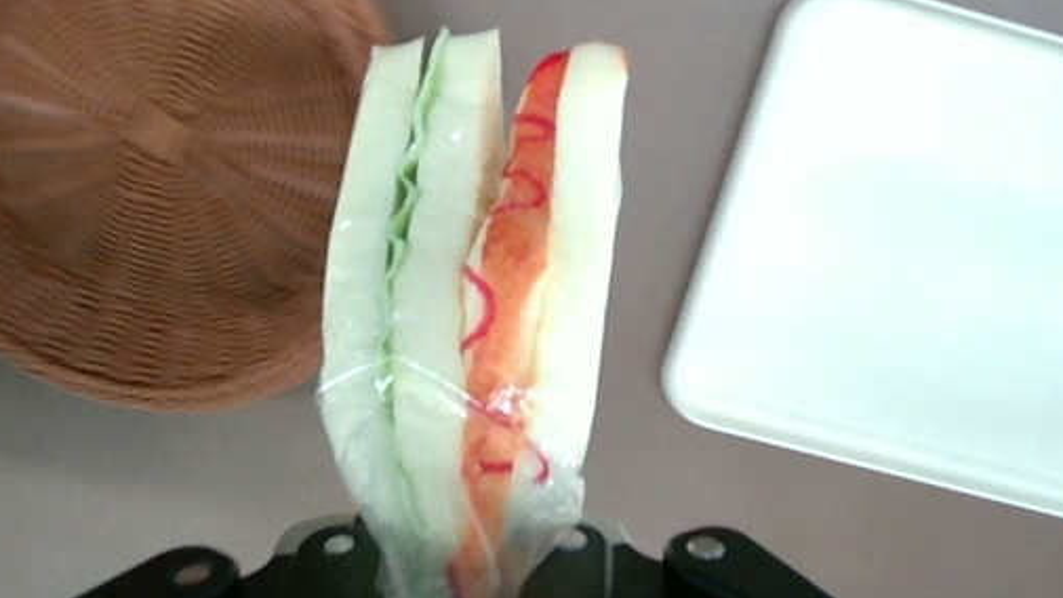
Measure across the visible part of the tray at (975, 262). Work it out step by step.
Actual size ≈ 26.9 cm
Opposite edges: (938, 485), (1052, 36)
Size in the image = √((1052 - 938)² + (485 - 36)²) = 463 px
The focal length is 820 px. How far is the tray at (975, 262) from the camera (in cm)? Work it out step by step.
Depth = focal length · actual size / size in the image = 820 · 26.9 / 463 = 47.6 cm
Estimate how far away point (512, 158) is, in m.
0.128
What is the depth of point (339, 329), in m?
0.121
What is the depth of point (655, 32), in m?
0.434
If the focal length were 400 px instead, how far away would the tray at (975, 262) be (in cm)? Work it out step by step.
Depth = focal length · actual size / size in the image = 400 · 26.9 / 463 = 23.2 cm
